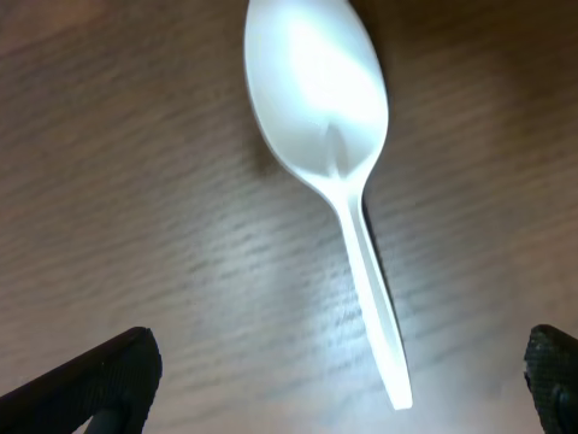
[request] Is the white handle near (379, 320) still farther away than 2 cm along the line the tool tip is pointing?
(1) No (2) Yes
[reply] (2)
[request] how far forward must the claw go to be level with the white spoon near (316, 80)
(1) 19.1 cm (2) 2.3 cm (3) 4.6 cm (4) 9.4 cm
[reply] (3)
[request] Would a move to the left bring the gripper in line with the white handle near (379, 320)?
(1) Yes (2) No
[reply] (2)
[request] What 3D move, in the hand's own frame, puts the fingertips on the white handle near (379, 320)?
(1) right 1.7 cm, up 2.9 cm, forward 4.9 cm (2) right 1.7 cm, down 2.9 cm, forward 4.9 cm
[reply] (2)
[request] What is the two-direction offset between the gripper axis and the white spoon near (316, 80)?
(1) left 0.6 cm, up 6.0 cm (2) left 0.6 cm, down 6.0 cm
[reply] (1)
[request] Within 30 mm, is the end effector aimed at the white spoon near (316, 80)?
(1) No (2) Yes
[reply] (1)
